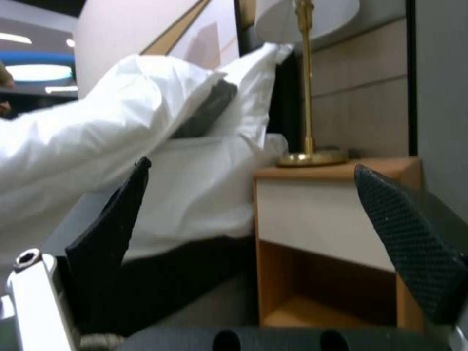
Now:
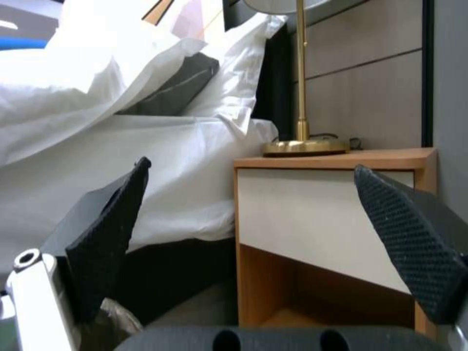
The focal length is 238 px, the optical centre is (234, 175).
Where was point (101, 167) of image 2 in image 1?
[157, 182]
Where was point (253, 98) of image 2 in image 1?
[266, 116]
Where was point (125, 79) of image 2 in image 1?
[172, 112]
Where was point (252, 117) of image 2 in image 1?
[267, 133]
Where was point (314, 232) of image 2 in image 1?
[321, 227]
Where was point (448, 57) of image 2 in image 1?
[428, 83]
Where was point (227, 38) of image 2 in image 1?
[243, 65]
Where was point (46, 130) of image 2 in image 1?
[123, 157]
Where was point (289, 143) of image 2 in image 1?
[299, 156]
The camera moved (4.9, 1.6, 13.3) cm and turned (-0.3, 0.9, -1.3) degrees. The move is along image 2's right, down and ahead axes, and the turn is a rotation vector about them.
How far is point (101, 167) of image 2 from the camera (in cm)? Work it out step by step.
Same point in image 1: (157, 182)
Lens distortion: small
With the camera's turn undone = (157, 182) rotated by (0.3, -0.9, 1.3) degrees = (153, 179)
Disparity in x = 153 - 101 = 52 px
Pixels from centre = 153 - 234 = -81 px
Depth = (focal length * move right - pixels from centre * move ahead) / disparity = (238 * 4.9 - (-81) * 13.3) / 52 = (1166.2 - (-1077.3)) / 52 = 2243.5 / 52 = 43.1 cm
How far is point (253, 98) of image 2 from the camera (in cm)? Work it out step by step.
Same point in image 1: (266, 116)
Lens distortion: small, but non-square pixels can throw off triangulation
Estimated depth ~ 75.4 cm
